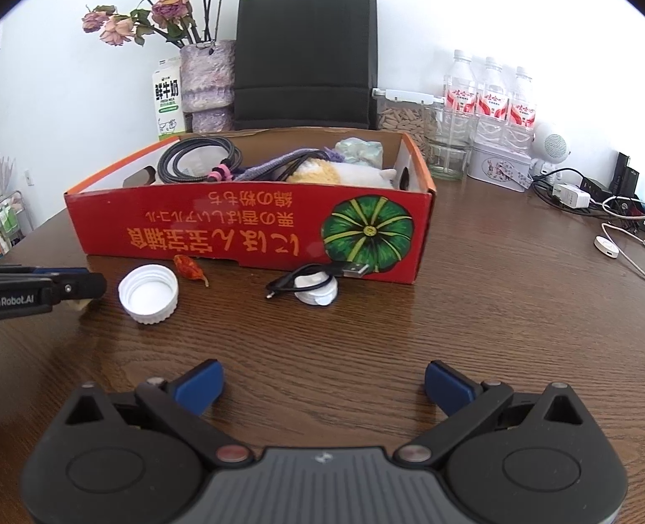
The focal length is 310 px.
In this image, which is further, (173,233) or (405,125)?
(405,125)

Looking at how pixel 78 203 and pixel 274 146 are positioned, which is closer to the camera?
pixel 78 203

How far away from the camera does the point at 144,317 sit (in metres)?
0.173

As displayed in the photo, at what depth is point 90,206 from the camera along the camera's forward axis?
0.727 ft

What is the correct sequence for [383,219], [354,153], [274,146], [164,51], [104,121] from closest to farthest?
1. [383,219]
2. [354,153]
3. [274,146]
4. [164,51]
5. [104,121]

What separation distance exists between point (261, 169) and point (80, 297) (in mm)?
168

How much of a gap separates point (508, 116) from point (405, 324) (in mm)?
512

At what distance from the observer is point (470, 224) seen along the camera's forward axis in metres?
0.312

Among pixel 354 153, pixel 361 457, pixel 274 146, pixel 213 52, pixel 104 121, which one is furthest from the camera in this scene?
pixel 104 121

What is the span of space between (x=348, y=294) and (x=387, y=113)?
0.389 metres

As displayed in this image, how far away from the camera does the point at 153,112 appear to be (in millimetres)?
689

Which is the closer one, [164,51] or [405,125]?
[405,125]

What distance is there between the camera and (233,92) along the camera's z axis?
1.790 ft

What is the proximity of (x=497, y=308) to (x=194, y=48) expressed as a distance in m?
0.644

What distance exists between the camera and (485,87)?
448mm

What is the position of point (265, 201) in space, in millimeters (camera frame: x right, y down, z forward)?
(-37, -39, 198)

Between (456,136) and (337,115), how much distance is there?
0.200 m

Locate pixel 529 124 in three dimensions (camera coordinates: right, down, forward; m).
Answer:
(0.382, -0.268, 0.445)

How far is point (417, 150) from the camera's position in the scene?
0.906ft

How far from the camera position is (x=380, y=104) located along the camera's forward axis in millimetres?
468

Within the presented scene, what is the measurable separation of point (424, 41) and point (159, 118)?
58.4 cm

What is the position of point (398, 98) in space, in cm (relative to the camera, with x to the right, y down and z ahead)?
(12.2, -26.8, 44.3)

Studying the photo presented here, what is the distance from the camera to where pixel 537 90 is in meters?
0.440
